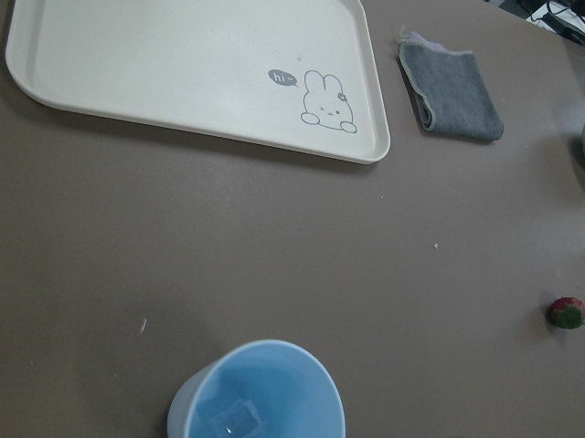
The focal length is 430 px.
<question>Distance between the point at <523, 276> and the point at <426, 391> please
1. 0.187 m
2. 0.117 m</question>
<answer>1</answer>
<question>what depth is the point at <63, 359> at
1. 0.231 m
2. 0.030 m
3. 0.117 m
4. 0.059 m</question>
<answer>1</answer>
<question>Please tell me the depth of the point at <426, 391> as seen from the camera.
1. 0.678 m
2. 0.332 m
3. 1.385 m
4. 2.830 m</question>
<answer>2</answer>
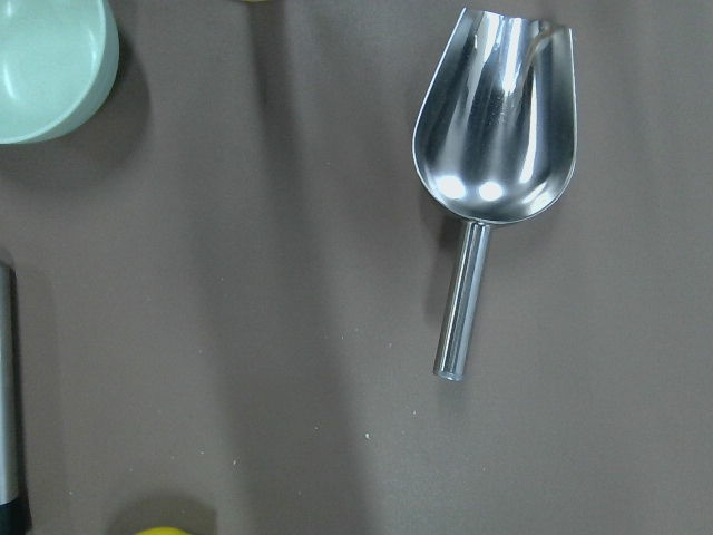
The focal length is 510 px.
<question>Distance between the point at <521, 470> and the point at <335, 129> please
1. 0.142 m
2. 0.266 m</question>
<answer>2</answer>
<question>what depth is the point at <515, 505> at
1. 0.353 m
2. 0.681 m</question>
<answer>1</answer>
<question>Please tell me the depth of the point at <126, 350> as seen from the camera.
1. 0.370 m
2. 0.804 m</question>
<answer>1</answer>
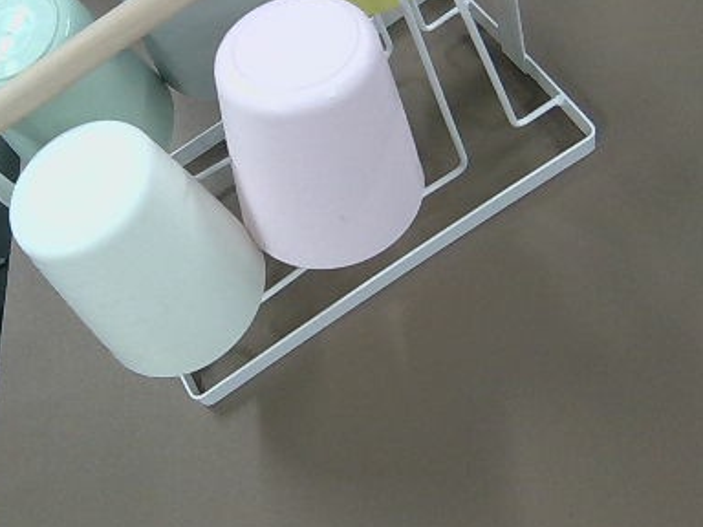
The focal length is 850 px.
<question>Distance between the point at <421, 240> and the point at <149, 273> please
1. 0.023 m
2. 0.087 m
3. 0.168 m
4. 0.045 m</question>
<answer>3</answer>
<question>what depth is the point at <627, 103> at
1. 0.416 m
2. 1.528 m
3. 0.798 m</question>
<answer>1</answer>
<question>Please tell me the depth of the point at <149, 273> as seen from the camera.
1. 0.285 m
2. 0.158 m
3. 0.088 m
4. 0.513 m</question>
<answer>1</answer>
